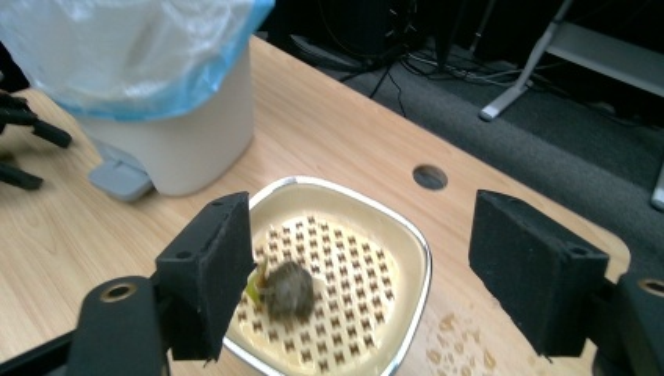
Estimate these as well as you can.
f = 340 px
Depth estimate for the point at x=639, y=232, please. Use metres. Number only.
Answer: 1.311
Estimate depth: the dark scrap @ x=288, y=290. Use metres. Number only.
Answer: 0.224
Estimate the distance from the camera to the point at x=85, y=284. Use metres. Number only.
Answer: 0.335
